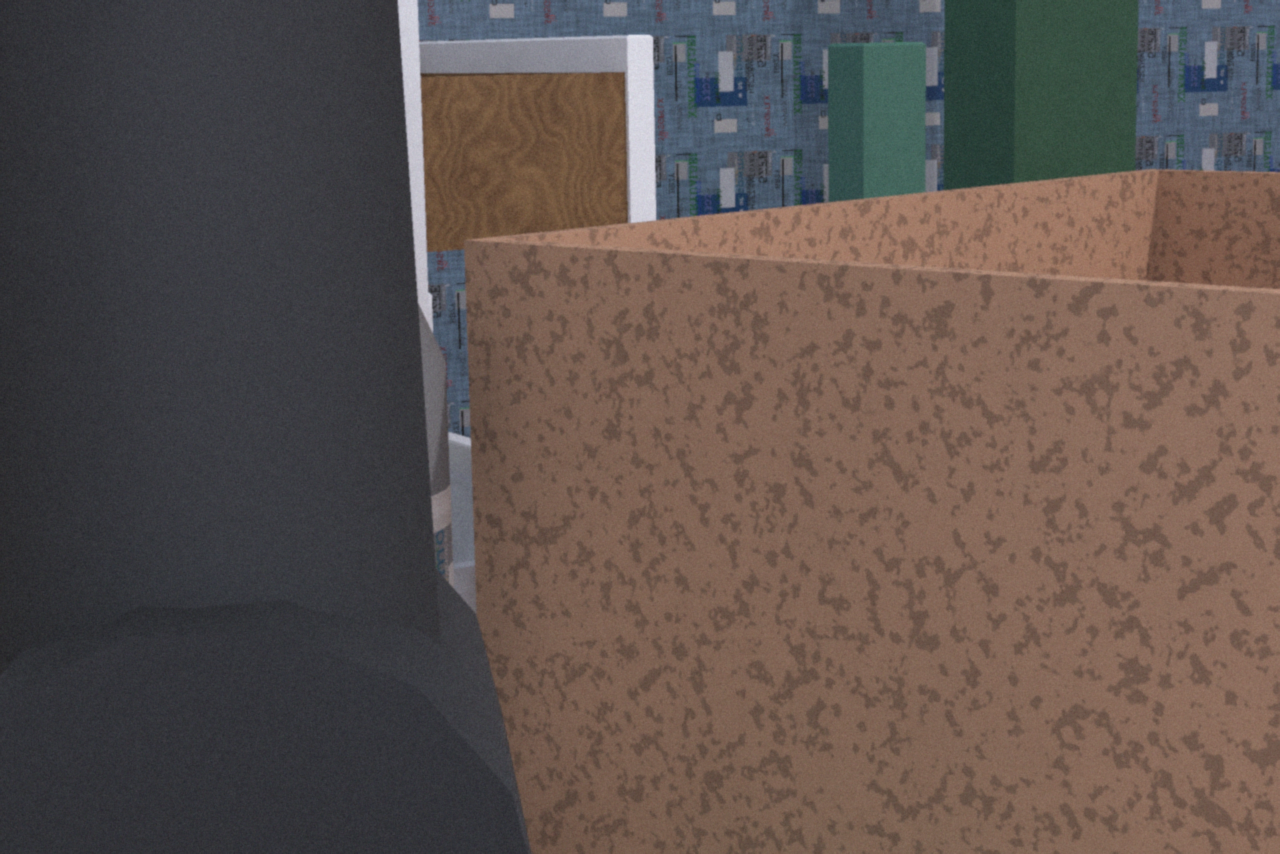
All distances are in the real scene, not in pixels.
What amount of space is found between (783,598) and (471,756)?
0.231 meters

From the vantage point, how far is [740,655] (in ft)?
1.924

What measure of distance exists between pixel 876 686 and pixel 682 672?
6.8 centimetres

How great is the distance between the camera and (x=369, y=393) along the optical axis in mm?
370

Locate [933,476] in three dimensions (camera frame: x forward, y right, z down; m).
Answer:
(0.534, 0.073, 0.012)

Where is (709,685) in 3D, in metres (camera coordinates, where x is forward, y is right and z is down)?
(0.596, 0.019, 0.072)

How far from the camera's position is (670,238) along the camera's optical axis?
694mm

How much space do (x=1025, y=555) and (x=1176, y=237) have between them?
43.3 centimetres

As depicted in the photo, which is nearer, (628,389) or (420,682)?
(420,682)

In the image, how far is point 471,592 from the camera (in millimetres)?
840

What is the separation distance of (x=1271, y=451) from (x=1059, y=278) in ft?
0.214

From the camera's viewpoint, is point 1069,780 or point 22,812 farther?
point 1069,780

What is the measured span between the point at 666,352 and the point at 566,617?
0.092 m

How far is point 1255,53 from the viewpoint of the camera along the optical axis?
434.3 centimetres

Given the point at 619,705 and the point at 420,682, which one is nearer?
the point at 420,682

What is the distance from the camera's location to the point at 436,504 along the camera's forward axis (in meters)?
0.619

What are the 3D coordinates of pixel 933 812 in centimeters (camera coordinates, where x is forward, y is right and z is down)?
(54.9, 7.5, 9.8)

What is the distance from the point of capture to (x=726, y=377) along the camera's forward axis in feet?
1.889

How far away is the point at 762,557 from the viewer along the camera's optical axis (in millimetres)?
576

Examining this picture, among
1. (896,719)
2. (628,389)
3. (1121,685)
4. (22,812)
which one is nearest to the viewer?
(22,812)

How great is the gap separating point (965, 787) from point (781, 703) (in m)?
0.060

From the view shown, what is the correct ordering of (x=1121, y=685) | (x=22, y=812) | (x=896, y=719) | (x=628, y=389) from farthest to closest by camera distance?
(x=628, y=389) > (x=896, y=719) > (x=1121, y=685) > (x=22, y=812)

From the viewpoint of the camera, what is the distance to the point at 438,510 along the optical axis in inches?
24.44
